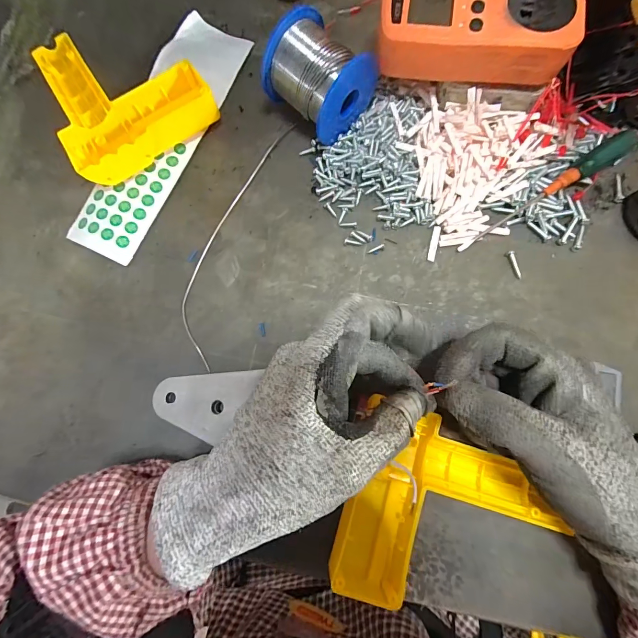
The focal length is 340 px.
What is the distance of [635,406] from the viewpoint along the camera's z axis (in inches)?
9.47

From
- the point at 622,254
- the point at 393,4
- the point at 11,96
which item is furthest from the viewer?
the point at 11,96

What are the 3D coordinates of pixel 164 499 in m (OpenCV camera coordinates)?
(-0.073, 0.086, 0.161)

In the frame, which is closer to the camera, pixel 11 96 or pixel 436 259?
pixel 436 259

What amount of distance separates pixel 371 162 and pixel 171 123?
156 mm

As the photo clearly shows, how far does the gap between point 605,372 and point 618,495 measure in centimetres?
12.3

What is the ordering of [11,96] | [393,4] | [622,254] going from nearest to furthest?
1. [393,4]
2. [622,254]
3. [11,96]

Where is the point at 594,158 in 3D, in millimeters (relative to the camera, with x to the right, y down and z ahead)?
(203, -118, 250)

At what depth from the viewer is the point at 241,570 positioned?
1.235 ft

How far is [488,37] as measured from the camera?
0.219m

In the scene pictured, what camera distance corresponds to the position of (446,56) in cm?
22.9

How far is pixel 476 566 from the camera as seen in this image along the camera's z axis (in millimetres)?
231

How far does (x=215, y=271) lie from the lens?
266 mm

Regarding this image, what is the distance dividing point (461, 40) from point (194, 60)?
212mm

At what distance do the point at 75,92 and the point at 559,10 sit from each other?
1.187 ft

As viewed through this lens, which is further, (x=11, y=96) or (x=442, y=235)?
(x=11, y=96)

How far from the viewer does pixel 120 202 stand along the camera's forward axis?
270 millimetres

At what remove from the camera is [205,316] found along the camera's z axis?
26.3 centimetres

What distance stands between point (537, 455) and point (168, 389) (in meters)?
0.227

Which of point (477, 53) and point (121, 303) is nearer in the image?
point (477, 53)

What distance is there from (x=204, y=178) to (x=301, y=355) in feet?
0.664

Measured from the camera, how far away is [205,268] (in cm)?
26.7

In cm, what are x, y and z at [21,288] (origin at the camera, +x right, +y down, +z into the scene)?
(-23.9, -2.4, 27.3)
